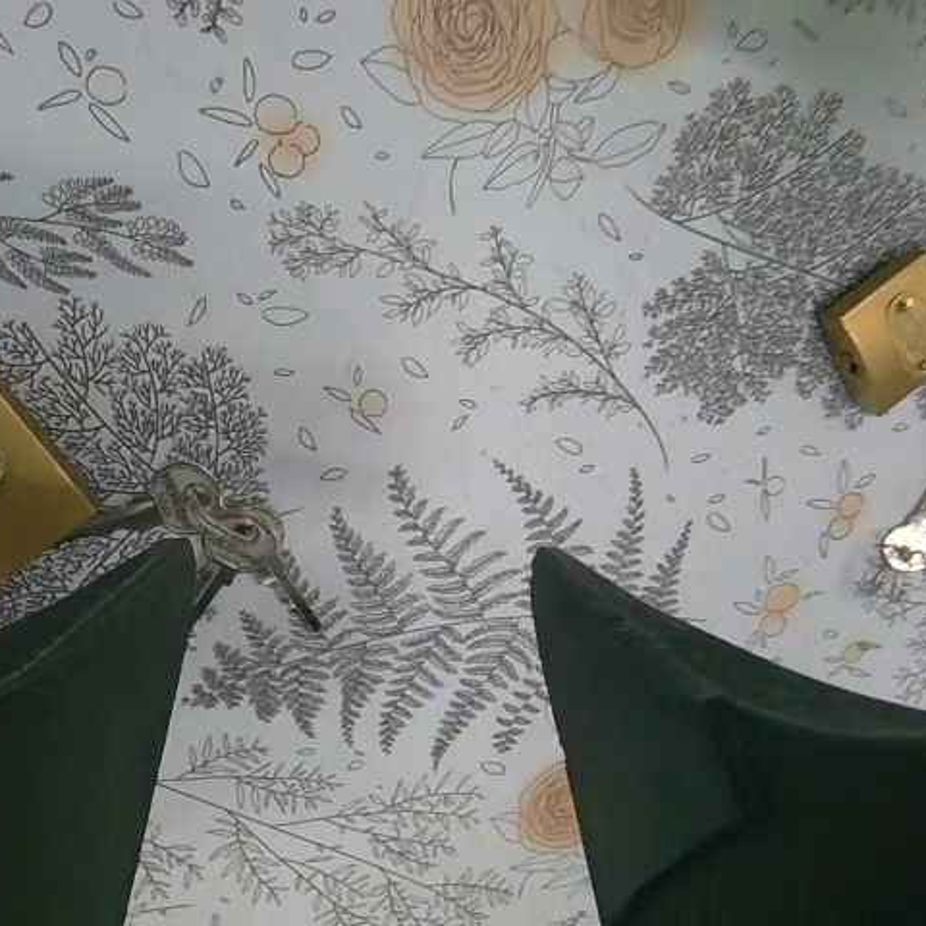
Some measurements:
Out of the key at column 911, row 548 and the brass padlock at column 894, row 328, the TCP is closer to the brass padlock.
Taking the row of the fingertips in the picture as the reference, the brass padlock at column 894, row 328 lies above it.
